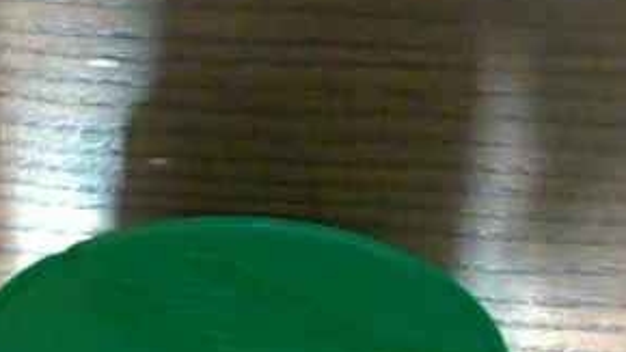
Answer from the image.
Tell me how far it is between the spot at pixel (184, 251) and the spot at pixel (117, 262). Measure in inches.
0.4 in
Could you estimate how far the spot at pixel (165, 245) is from the camera (inches)?
3.9 in
What distance separates the spot at pixel (305, 1) from the spot at pixel (339, 1) (inches)?
0.2 in
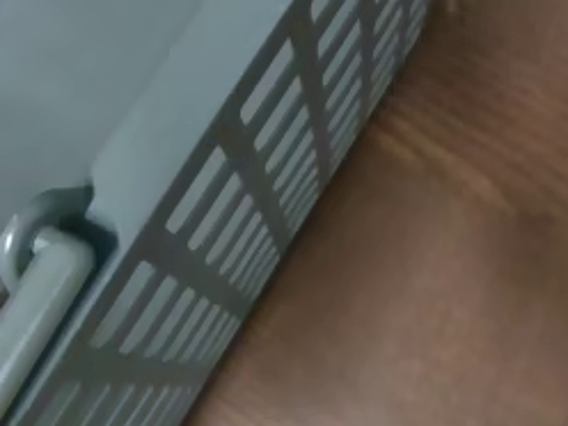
Tell me how far it is between the spot at pixel (108, 335) and the spot at pixel (532, 170). Measure in inches.
11.3 in
Could you estimate how far the spot at pixel (532, 170) is from the camera (inches)?
16.0 in
What distance separates the spot at pixel (317, 392) from the spot at pixel (548, 211) (inches)?
6.3 in
